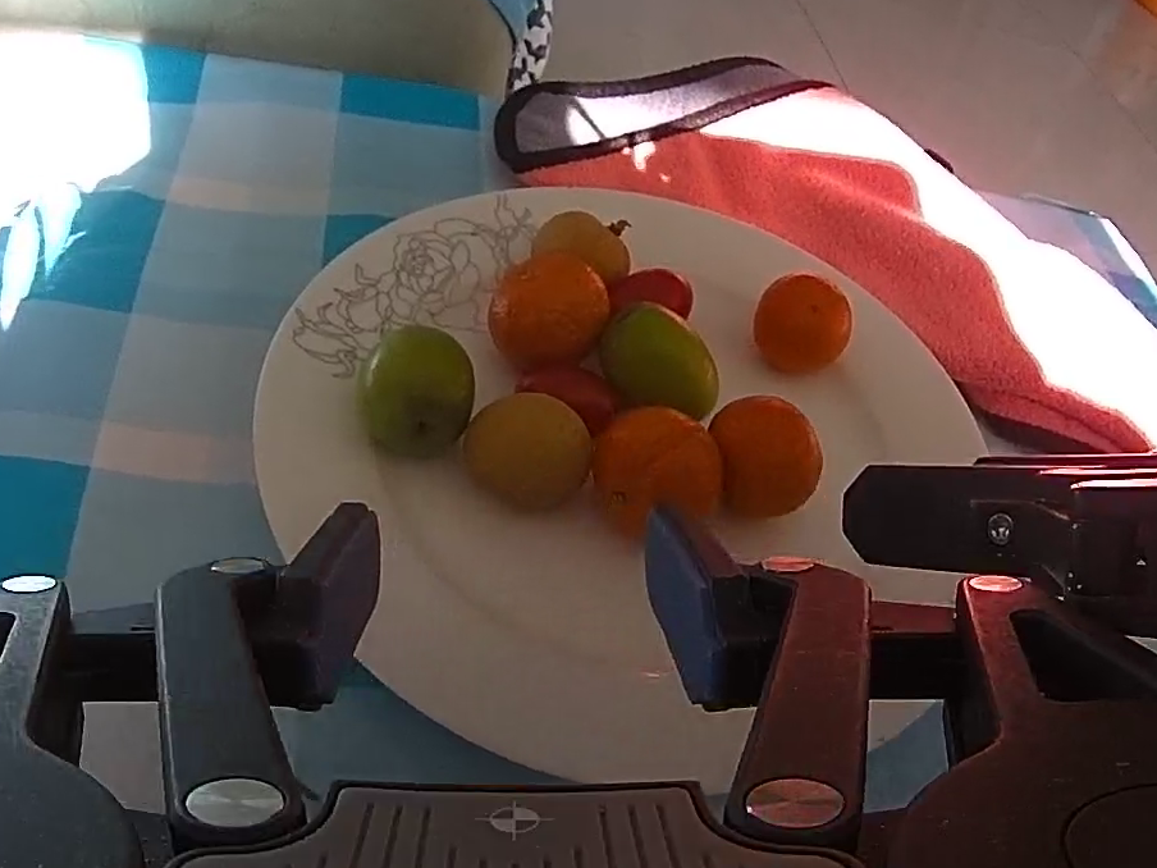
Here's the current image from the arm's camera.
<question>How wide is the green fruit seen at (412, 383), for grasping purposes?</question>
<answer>Just about 28 millimetres.</answer>
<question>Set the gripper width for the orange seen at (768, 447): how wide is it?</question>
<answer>I'd put it at 24 millimetres.</answer>
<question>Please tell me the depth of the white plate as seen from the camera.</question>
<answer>205 millimetres.</answer>
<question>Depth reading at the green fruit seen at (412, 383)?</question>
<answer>I'd say 229 millimetres.</answer>
